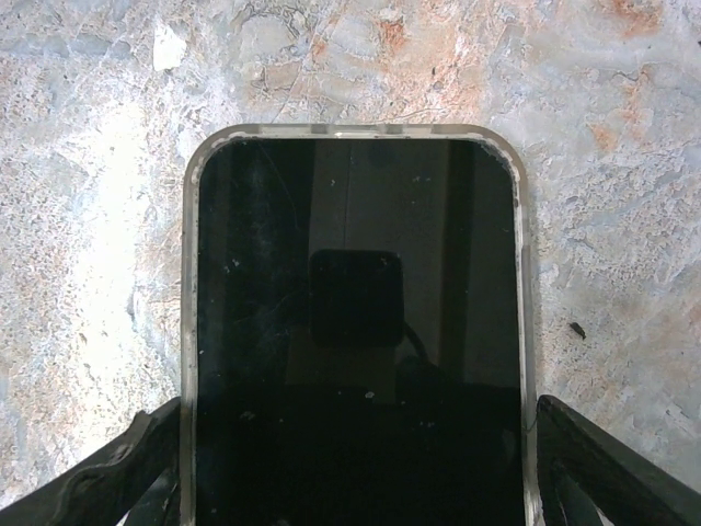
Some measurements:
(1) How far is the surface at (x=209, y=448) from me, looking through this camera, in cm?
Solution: 9.4 cm
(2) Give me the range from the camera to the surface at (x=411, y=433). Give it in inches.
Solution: 3.8 in
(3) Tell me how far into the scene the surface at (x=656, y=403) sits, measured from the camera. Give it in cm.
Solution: 10.3 cm
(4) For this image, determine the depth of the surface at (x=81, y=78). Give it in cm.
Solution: 10.2 cm
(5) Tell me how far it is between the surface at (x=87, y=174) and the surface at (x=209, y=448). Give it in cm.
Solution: 7.0 cm
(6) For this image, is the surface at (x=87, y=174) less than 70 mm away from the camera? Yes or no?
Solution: no
